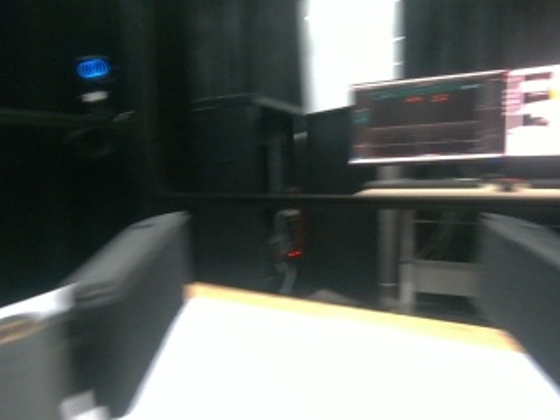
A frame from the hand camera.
1. What distance is the point at column 377, row 235 from the camera at?
A. 0.99 m B. 4.79 m C. 10.53 m D. 2.18 m
D. 2.18 m
2. The point at column 191, row 181 vs the point at column 268, row 91, which is nearer the lens?
A. the point at column 191, row 181 B. the point at column 268, row 91
A. the point at column 191, row 181
3. How far do you reckon the point at column 413, row 135 is from the point at column 268, row 91?
A. 0.14 m B. 0.27 m C. 1.01 m D. 0.52 m
C. 1.01 m
4. Give the depth of the point at column 413, row 135 relative to the camera.
A. 0.42 m B. 1.68 m C. 0.66 m D. 1.06 m
B. 1.68 m
5. What depth would a depth sensor at the camera report for the point at column 457, row 266?
A. 1.72 m B. 0.88 m
A. 1.72 m
